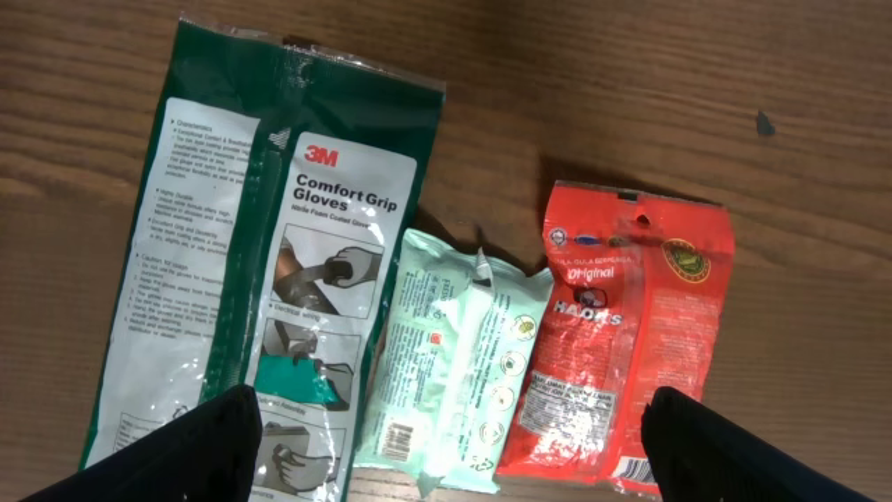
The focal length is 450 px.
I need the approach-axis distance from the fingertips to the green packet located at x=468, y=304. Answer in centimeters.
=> 12.0 cm
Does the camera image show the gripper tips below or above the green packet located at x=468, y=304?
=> below
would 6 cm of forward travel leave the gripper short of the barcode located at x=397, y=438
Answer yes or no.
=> yes
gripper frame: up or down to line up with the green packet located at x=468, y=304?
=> down
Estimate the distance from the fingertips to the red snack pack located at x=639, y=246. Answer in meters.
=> 0.172 m
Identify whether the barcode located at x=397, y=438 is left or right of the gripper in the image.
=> left
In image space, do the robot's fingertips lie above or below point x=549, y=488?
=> above
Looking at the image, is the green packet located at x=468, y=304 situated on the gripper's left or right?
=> right
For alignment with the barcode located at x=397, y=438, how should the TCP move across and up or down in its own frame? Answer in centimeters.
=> 2.5 cm left, 11.4 cm down
